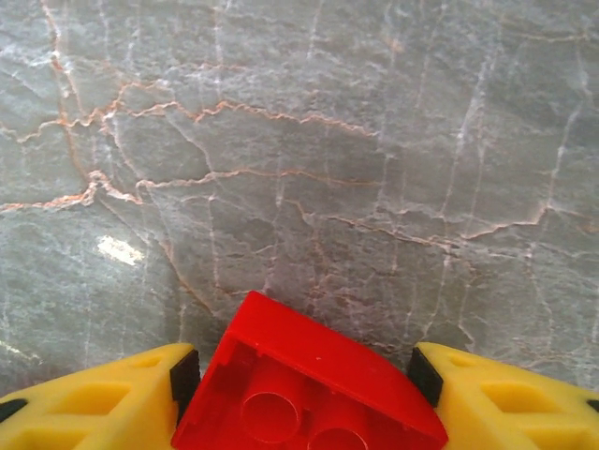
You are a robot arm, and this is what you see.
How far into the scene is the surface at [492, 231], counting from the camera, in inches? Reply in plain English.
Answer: Along the camera's viewing axis, the surface at [492, 231] is 3.3 inches out.
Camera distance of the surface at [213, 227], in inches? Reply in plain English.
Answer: The depth of the surface at [213, 227] is 3.5 inches.
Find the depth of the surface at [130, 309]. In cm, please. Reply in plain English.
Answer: The surface at [130, 309] is at a depth of 9.7 centimeters.
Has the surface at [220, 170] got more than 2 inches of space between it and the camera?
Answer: Yes.
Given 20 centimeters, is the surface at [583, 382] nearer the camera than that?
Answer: Yes.
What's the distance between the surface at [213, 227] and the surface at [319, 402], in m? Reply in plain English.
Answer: The surface at [213, 227] and the surface at [319, 402] sit about 0.046 meters from each other.
